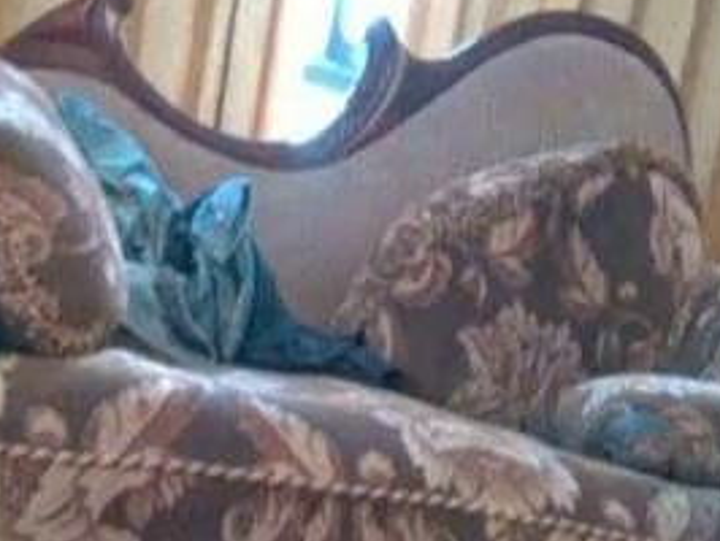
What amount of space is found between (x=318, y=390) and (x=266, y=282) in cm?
46.2

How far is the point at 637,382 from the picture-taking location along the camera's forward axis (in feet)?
4.89

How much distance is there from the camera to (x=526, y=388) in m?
1.72

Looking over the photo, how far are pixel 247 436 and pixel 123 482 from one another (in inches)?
5.89

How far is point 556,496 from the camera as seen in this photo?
1.12 meters

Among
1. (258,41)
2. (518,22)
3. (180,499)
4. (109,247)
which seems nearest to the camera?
(180,499)

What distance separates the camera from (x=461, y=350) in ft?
5.52

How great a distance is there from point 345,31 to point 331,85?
14.5 centimetres

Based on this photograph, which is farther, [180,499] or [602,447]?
[602,447]

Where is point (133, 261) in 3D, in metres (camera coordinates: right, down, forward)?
(-0.385, -0.013, 1.461)

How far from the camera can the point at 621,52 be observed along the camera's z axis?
223.8 centimetres

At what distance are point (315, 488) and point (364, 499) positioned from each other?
5.9 centimetres

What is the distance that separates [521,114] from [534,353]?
52.5cm

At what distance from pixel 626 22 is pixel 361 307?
58.55 inches

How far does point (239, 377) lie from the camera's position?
3.769 ft

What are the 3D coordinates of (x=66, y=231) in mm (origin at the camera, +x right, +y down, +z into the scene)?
(-360, -37, 1045)

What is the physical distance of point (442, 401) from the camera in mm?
1644

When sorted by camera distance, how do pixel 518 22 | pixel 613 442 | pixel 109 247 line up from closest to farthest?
pixel 109 247 → pixel 613 442 → pixel 518 22

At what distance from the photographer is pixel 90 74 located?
5.877 feet

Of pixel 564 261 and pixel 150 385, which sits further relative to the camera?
pixel 564 261

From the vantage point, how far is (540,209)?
1830 millimetres

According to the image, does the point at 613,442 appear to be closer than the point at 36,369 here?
No

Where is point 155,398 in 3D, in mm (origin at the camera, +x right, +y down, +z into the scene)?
(-235, 110, 984)
